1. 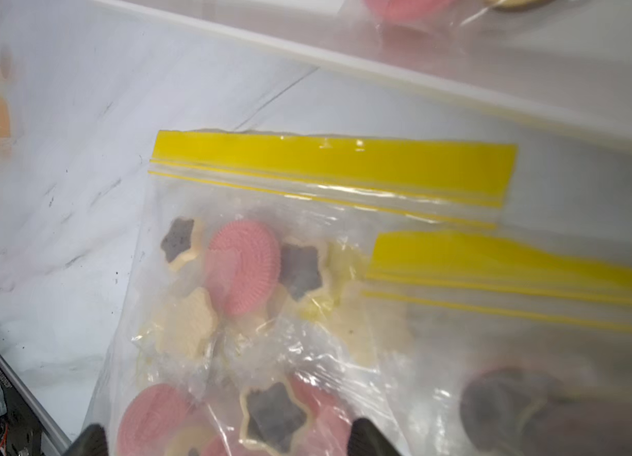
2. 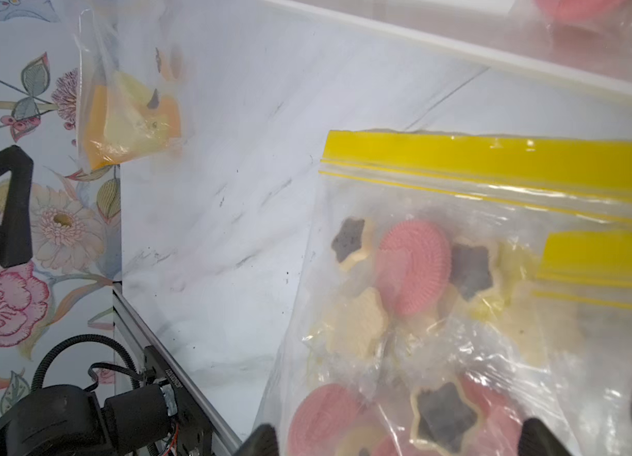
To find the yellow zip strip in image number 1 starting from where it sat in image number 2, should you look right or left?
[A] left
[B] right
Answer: A
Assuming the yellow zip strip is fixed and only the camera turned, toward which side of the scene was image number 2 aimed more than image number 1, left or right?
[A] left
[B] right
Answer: A
